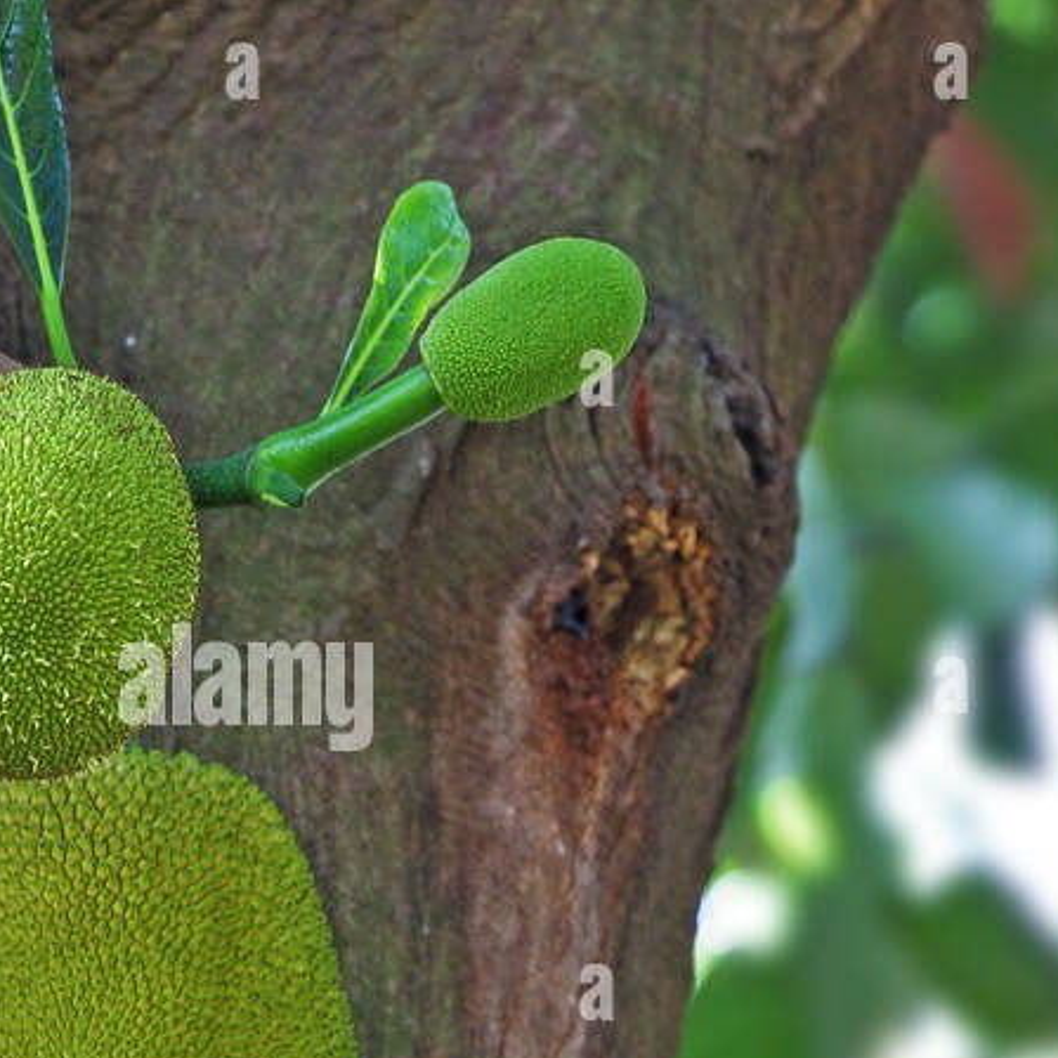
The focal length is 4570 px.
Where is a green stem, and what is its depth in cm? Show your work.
Location: (317, 445)
Endpoints: (194, 504), (438, 393)
Apparent size = √((438 - 194)² + (504 - 393)²) = 268 px
Real size ≈ 7.8 cm
Distance = focal length × real size / apparent size = 4570 × 7.8 / 268 = 133.0 cm
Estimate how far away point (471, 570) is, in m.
1.434
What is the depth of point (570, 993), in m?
1.431
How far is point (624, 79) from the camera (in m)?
1.527
